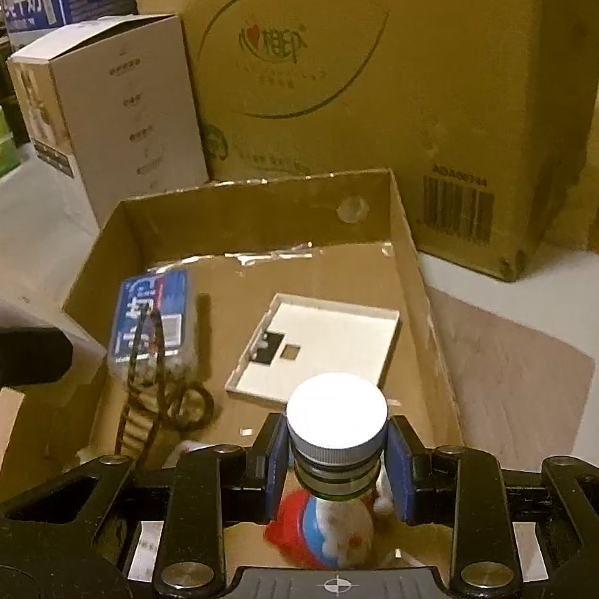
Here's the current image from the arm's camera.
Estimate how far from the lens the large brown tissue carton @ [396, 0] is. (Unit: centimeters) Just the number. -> 27.6
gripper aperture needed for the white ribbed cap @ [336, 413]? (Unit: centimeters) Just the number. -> 2.6
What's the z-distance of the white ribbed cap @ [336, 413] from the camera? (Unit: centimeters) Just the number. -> 13.3
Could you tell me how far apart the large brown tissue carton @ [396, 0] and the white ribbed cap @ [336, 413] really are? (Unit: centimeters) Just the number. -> 26.4
